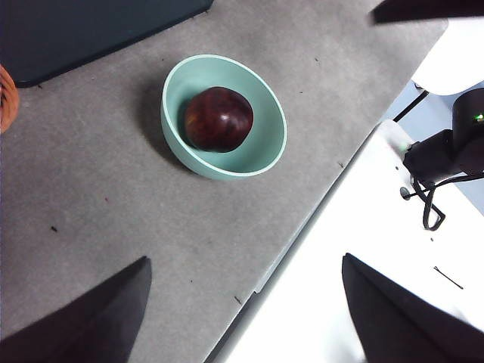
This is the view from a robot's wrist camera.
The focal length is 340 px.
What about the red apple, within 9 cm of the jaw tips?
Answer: No.
